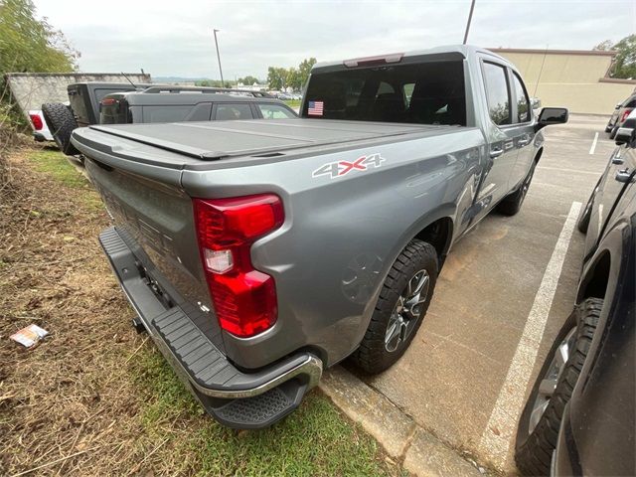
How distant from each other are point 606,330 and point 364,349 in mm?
1109

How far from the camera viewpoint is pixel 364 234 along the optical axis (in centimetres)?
138

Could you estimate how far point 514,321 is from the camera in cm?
262

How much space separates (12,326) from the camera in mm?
2350

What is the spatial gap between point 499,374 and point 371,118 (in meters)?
2.50

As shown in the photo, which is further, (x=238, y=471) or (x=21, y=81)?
(x=21, y=81)

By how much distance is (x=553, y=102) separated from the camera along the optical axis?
34875 millimetres

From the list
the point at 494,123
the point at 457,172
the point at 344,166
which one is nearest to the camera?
the point at 344,166

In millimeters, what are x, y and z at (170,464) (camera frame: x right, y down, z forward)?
(-727, 1114, 1542)

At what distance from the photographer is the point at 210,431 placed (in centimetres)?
168

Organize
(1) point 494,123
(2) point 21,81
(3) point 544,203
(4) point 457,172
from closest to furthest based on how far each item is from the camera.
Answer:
(4) point 457,172, (1) point 494,123, (3) point 544,203, (2) point 21,81

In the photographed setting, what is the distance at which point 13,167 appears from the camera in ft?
16.6

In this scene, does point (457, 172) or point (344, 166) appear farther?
point (457, 172)

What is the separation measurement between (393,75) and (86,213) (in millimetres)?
4428

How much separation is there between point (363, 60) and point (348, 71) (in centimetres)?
22

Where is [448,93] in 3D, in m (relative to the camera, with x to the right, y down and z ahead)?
(1.07, -1.19, 2.57)

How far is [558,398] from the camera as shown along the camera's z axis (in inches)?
49.1

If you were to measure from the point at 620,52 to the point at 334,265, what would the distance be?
8057cm

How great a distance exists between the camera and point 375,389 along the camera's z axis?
6.52 feet

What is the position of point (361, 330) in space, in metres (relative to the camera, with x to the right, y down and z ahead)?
(0.22, 0.48, 1.62)

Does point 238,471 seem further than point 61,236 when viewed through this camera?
No

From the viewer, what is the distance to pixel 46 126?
25.6 ft

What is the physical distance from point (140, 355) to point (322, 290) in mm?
1629
